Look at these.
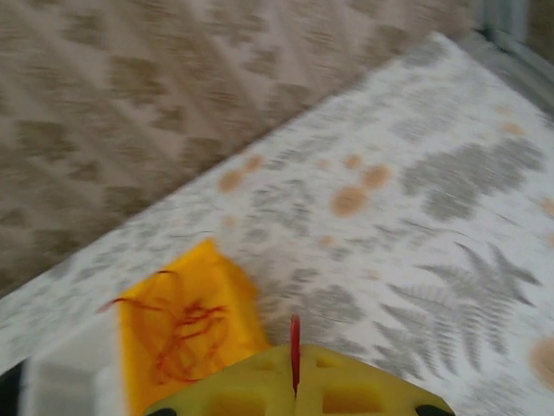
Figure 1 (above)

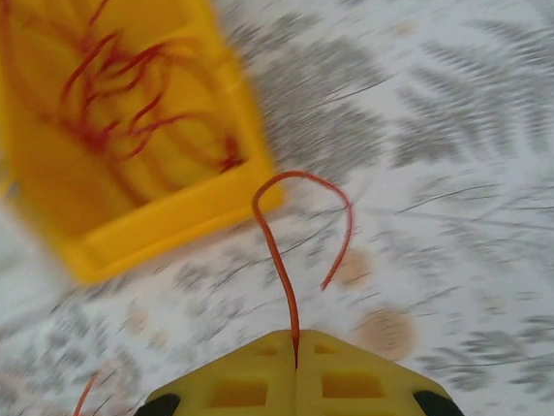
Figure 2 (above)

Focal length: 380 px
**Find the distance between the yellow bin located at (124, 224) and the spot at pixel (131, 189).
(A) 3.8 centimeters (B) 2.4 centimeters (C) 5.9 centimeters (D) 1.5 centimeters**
C

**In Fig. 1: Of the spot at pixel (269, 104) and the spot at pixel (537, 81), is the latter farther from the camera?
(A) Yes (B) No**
B

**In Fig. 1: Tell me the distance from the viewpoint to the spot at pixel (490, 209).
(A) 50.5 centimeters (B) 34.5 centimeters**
B

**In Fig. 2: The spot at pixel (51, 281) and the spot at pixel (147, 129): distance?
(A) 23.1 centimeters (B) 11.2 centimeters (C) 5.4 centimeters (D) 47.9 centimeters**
B

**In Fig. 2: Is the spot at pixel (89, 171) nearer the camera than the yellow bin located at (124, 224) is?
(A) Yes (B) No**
B

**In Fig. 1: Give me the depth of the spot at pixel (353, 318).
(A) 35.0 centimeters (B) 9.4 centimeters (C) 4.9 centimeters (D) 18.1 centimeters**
A

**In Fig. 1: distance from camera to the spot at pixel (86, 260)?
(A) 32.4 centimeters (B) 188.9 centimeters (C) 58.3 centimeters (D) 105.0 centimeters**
C

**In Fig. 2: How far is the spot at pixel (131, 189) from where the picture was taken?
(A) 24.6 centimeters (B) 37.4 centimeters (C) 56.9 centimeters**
A

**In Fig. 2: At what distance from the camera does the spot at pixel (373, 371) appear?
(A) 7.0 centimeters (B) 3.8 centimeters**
A

